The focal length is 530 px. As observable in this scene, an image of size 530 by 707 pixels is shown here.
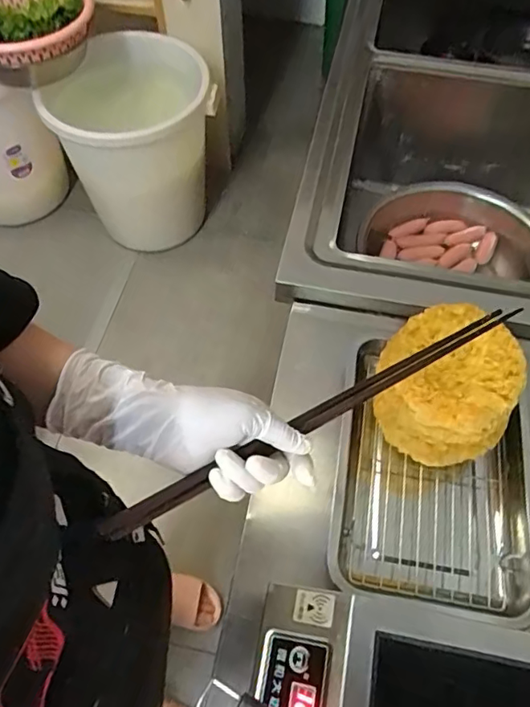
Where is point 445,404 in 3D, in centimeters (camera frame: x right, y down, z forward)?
(17.5, 4.9, 51.3)

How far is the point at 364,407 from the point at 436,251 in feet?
1.805

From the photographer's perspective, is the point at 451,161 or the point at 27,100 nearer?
the point at 451,161

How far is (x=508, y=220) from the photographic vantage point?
1073 millimetres

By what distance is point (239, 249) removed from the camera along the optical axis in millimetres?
1682

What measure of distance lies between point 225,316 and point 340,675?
1.390 meters

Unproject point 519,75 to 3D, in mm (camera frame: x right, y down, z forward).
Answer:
(472, -514, 980)

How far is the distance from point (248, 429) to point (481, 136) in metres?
1.047

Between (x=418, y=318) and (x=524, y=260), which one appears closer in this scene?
(x=418, y=318)

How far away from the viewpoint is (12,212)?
1736mm

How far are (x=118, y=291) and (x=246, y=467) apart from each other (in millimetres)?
1561

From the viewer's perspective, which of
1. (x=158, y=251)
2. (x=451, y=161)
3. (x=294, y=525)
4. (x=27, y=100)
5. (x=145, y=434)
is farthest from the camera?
(x=158, y=251)

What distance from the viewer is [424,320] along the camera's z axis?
55.9cm

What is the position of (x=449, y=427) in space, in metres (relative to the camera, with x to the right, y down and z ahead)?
(0.179, 0.071, 0.514)

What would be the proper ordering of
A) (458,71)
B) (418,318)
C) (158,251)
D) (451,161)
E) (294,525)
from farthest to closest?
(158,251), (451,161), (458,71), (294,525), (418,318)

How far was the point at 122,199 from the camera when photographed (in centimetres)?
166.2

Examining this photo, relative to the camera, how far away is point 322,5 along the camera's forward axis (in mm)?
2273

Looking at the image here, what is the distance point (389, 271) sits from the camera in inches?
28.57

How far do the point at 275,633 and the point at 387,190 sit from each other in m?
0.976

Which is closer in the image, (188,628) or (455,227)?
(455,227)

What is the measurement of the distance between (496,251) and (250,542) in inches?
30.47

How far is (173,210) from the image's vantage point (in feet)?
5.609

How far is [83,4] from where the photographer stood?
4.420ft
